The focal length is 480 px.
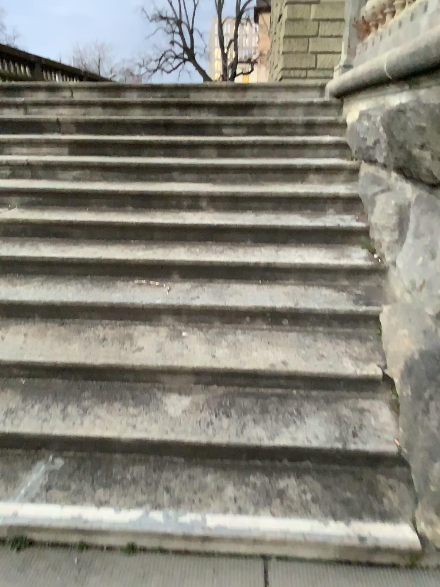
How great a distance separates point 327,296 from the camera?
8.47ft

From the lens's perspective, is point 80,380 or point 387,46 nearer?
point 80,380

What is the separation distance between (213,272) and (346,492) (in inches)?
54.9

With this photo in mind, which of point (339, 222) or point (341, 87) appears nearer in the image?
point (339, 222)

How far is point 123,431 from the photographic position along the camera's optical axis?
77.4 inches

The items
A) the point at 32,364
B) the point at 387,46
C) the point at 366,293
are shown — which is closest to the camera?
the point at 32,364

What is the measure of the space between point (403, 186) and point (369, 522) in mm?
1493

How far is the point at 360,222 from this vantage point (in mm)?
2984

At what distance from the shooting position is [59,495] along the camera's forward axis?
5.93 feet

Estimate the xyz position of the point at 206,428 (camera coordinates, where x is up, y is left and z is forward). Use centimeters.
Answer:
(-58, 5, 199)

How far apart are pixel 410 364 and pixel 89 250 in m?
1.92

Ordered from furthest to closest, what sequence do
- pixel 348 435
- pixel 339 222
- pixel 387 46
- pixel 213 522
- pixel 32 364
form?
pixel 387 46, pixel 339 222, pixel 32 364, pixel 348 435, pixel 213 522

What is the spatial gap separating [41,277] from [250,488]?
1.69 metres

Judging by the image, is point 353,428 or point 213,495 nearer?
point 213,495

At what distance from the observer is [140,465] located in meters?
1.96

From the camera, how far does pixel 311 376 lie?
221cm

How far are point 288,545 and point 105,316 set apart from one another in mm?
1451

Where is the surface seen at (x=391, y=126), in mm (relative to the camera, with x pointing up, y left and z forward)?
(655, -704, 1973)

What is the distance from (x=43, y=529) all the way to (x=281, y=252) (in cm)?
188

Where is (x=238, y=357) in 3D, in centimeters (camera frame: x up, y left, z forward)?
(-33, -9, 227)

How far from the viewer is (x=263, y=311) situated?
2.54 metres

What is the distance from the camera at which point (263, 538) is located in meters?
1.62

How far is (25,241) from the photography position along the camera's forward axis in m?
3.02
